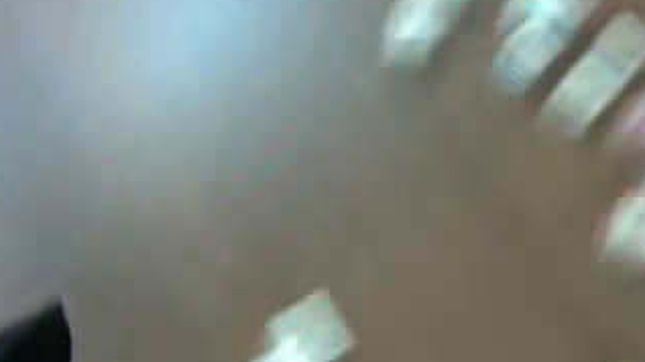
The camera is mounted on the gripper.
Operator: From this vantage point, how far off is the spot at column 599, row 184, in inches? Digits only.
Robot: 16.1
Operator: From this vantage point, how far off is the spot at column 584, row 295, in inches? Digits only.
Robot: 15.7
Operator: From this vantage point, how far off is the spot at column 287, row 43, in inches? Digits only.
Robot: 16.9
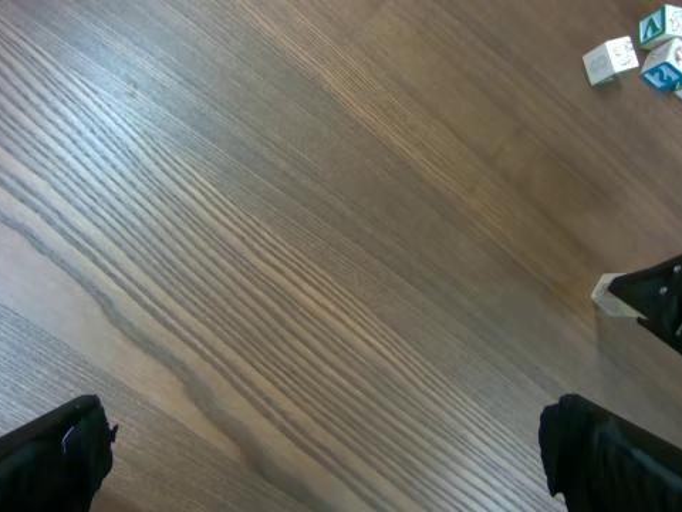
Operator: From this vantage point, how far off is the spot at column 621, row 229, in inches? Digits only.
Robot: 17.7
Operator: From this vantage point, how far off is the spot at column 210, row 93, in inches? Digits only.
Robot: 13.8
Operator: From this vantage point, how far off is the spot at column 259, row 60, in inches? Digits only.
Robot: 14.3
